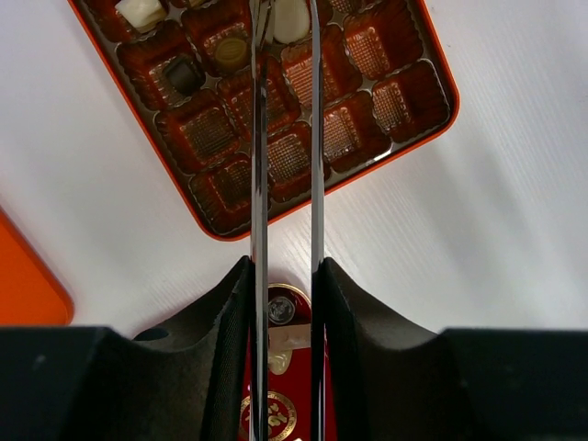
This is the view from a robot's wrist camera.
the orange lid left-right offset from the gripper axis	left: 20cm
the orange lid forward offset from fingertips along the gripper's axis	5cm
